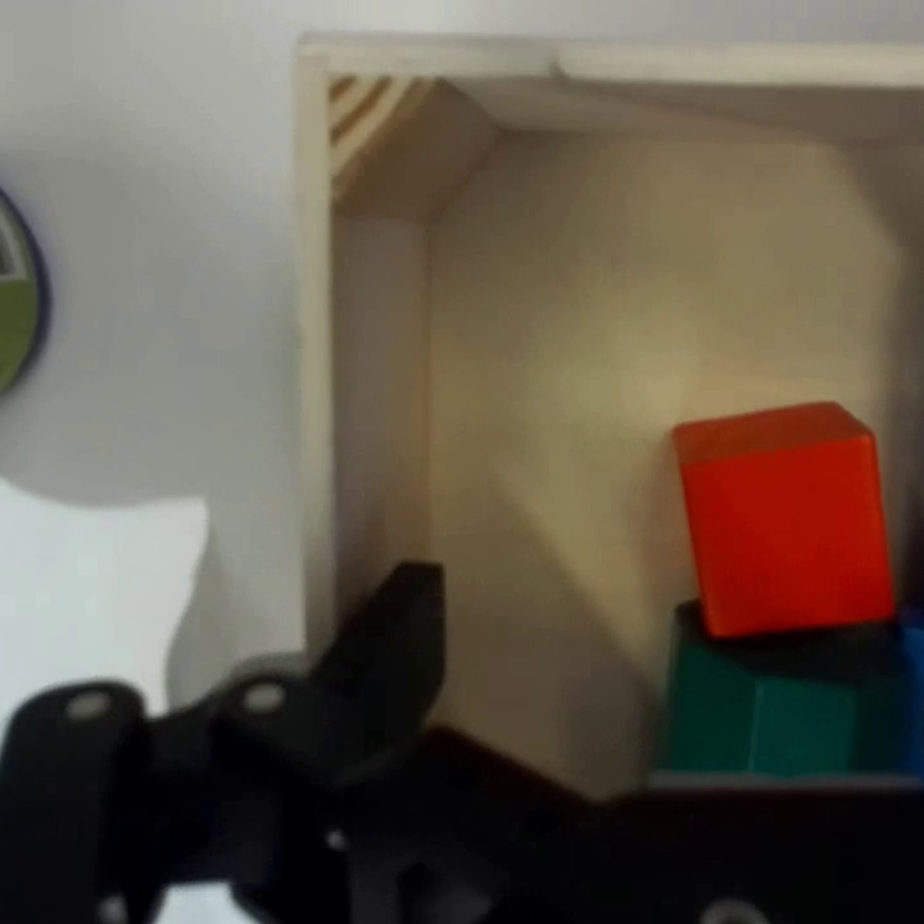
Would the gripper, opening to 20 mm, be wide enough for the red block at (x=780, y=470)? No.
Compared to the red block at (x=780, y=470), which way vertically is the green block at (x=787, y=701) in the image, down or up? Down.
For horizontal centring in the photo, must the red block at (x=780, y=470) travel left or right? Left.
